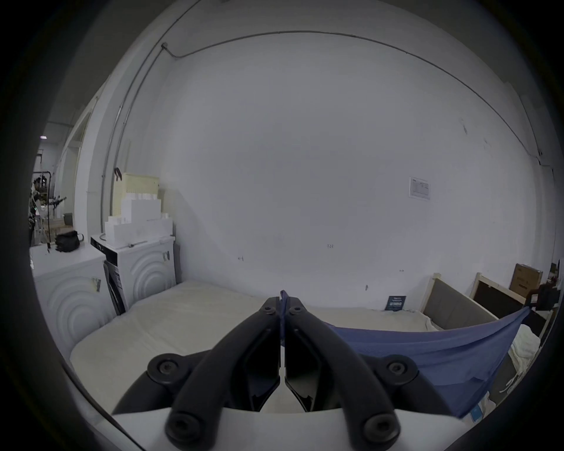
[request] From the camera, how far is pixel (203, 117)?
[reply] From the viewpoint of this photo, pixel (203, 117) is 1199 millimetres away.
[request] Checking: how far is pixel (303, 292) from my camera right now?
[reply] Judging by eye, pixel (303, 292) is 1181 millimetres from the camera.
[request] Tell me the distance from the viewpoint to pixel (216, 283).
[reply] Seen from the camera, pixel (216, 283) lies at a depth of 1305 millimetres.
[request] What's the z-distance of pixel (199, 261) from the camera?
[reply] Pixel (199, 261) appears at a camera distance of 1318 millimetres.
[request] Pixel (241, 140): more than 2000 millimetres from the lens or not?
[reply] nope
